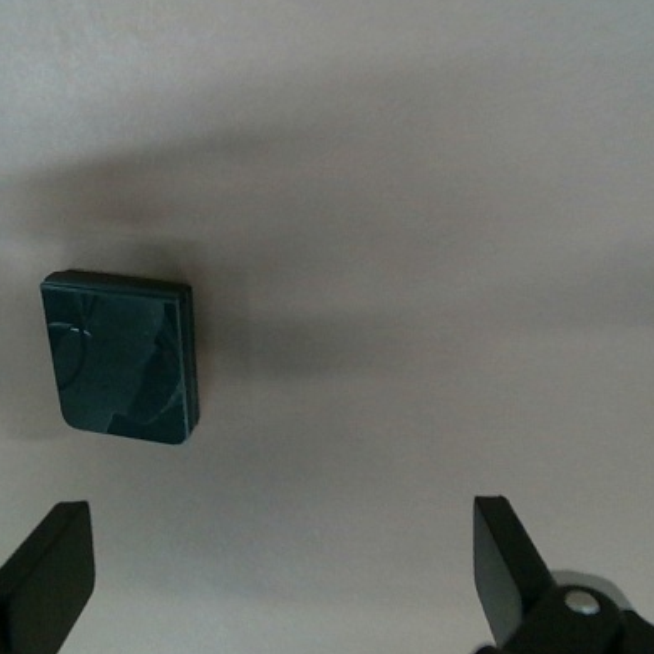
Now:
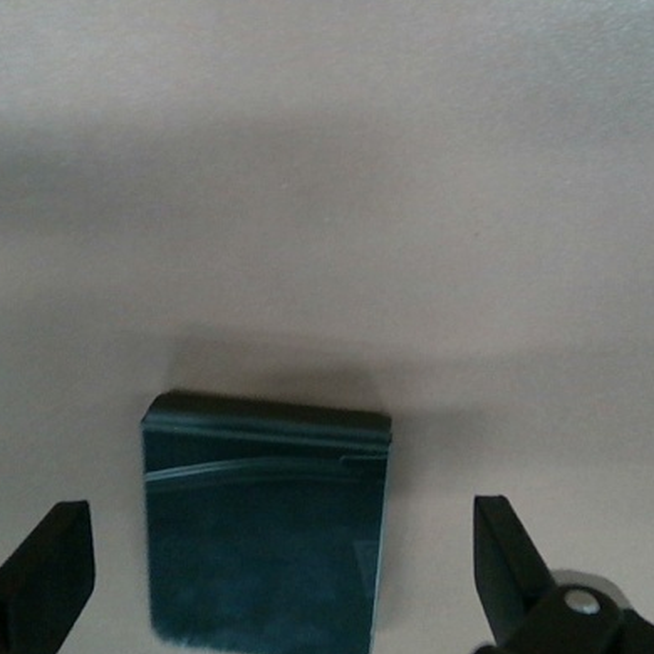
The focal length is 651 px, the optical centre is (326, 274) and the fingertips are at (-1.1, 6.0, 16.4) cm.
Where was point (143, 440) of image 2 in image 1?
[42, 295]
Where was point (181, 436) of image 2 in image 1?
[69, 293]
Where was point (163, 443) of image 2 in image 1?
[57, 297]
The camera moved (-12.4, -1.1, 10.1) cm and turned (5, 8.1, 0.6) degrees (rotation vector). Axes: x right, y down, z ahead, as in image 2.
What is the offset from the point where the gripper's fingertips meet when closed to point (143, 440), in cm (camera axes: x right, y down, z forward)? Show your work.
In image 1: (42, 295)
Lens distortion: small
With the camera's turn undone = (42, 295) rotated by (-5, -8.1, -0.6) degrees = (-78, 360)
Shift in x = -78 - 143 = -221 px
Pixels from centre = -78 - 326 = -404 px
Depth = (focal length · move right - pixels from centre · move ahead) / shift = (651 · (-12.4) - (-404) · 10.1) / (-221) = (-8072.4 - (-4080.4)) / (-221) = -3992 / (-221) = 18.1 cm
Right of the camera = (x - centre x) · depth / focal length = (143 - 326) · 18.1 / 651 = -5.1 cm
Down from the camera = (y - centre y) · depth / focal length = (440 - 274) · 18.1 / 651 = 4.6 cm
Offset = (right, down, depth) - fingertips = (-5.1, 4.6, 18.1) - (-1.1, 6.0, 16.4) = (-4.0, -1.4, 1.7) cm
Between the fingers? no
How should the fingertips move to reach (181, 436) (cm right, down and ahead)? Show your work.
In image 1: (69, 293)
Lens distortion: small
With the camera's turn undone = (69, 293) rotated by (-5, -8.1, -0.6) degrees = (-46, 357)
Shift in x = -46 - 181 = -227 px
Pixels from centre = -46 - 326 = -372 px
Depth = (focal length · move right - pixels from centre · move ahead) / shift = (651 · (-12.4) - (-372) · 10.1) / (-227) = (-8072.4 - (-3757.2)) / (-227) = -4315.2 / (-227) = 19.0 cm
Right of the camera = (x - centre x) · depth / focal length = (181 - 326) · 19.0 / 651 = -4.2 cm
Down from the camera = (y - centre y) · depth / focal length = (436 - 274) · 19.0 / 651 = 4.7 cm
Offset = (right, down, depth) - fingertips = (-4.2, 4.7, 19.0) - (-1.1, 6.0, 16.4) = (-3.1, -1.3, 2.6) cm
Between the fingers? no
